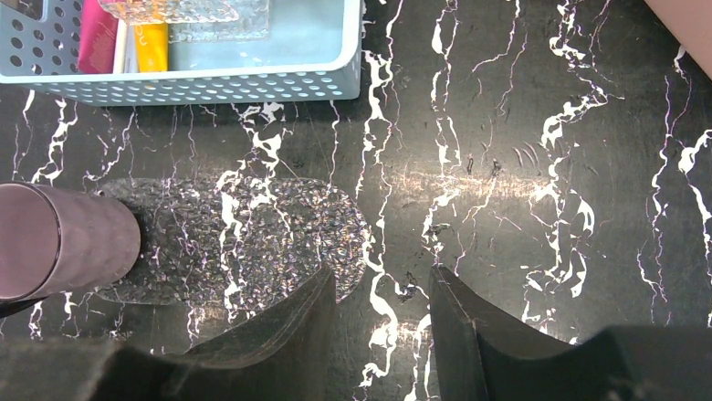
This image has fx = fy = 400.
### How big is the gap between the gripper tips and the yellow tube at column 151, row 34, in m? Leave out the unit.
0.344

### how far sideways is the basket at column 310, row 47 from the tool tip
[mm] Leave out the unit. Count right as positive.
-58

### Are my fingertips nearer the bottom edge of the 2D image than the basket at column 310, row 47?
yes

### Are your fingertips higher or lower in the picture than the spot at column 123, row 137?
lower

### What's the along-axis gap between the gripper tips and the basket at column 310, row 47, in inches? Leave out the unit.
10.6

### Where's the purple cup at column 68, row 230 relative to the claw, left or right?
left

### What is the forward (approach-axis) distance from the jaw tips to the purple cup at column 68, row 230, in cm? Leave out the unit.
10.2

